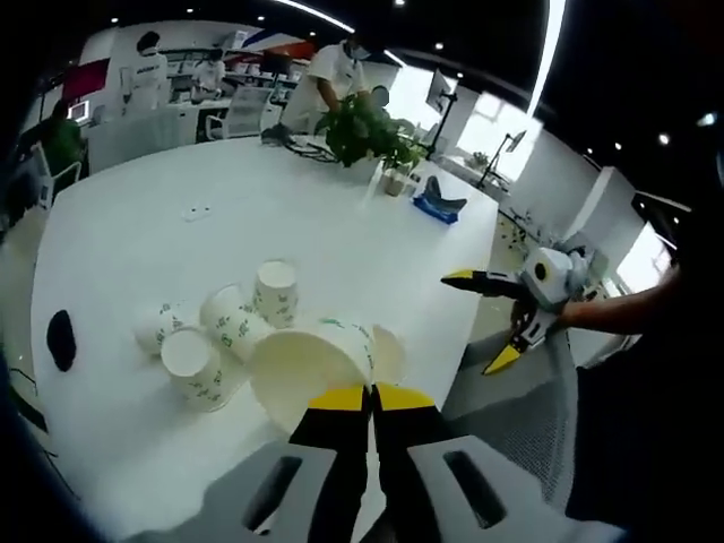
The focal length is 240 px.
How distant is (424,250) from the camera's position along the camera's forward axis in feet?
2.019

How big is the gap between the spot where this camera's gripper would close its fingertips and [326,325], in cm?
2.9

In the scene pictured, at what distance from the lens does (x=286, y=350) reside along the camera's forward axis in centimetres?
10.9

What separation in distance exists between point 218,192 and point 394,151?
0.583m

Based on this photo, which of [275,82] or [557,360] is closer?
[557,360]

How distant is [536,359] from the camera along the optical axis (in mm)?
282

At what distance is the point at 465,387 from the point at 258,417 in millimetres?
332

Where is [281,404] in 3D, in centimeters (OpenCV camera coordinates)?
(-4.8, 7.4, 11.2)

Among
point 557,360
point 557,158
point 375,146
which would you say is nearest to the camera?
point 557,360

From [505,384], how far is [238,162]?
3.140 ft

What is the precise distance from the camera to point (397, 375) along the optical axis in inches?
9.10

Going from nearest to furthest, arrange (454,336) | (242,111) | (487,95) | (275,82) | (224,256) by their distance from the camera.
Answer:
(224,256) < (454,336) < (242,111) < (275,82) < (487,95)

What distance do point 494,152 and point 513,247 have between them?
242.8cm

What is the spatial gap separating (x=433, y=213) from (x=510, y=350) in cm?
65.9

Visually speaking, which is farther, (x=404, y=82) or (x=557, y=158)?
(x=404, y=82)

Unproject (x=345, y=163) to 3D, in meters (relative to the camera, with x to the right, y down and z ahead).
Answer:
(-0.078, -0.385, 0.795)

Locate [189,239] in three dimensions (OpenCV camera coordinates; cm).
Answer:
(-34.0, -6.1, 36.2)

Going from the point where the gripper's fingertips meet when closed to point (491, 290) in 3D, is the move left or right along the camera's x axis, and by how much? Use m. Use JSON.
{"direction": "right", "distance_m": 0.190}

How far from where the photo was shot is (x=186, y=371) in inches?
5.84

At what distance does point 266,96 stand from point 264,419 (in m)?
2.645

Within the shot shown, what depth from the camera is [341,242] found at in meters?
0.516

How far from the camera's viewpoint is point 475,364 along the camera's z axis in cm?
37.7

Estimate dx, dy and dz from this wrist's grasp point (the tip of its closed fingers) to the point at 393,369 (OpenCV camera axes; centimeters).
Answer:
(3.0, 5.3, 11.3)

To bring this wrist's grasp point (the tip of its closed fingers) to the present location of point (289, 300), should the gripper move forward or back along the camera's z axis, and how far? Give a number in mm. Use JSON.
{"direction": "forward", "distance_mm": 154}

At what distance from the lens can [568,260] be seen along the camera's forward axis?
0.237 metres

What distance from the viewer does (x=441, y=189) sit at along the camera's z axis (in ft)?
4.051

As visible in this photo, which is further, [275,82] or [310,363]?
[275,82]
